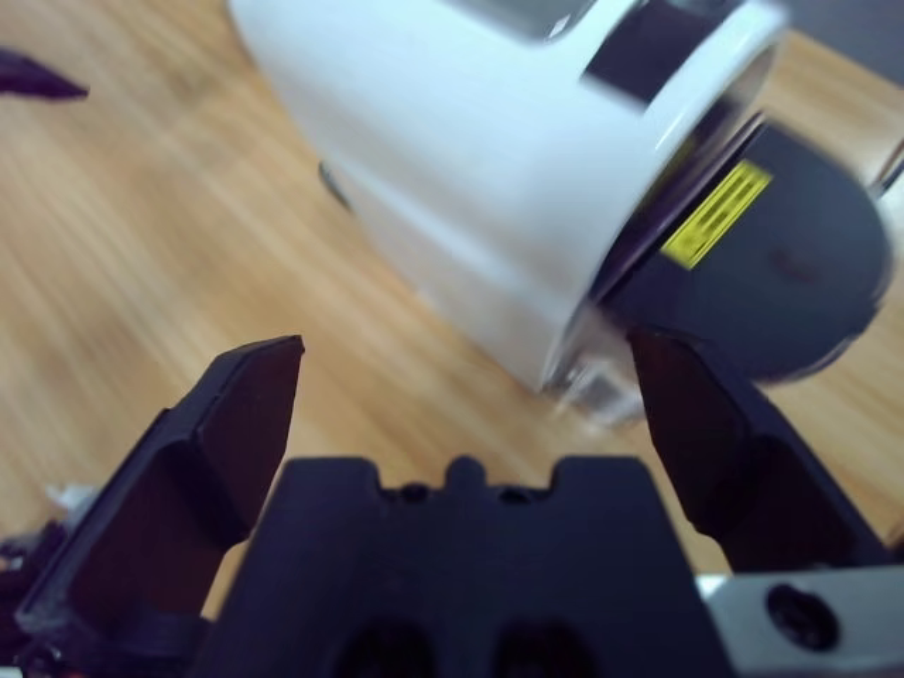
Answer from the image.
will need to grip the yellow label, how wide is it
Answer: 0.5 inches
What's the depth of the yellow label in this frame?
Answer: 5.7 inches
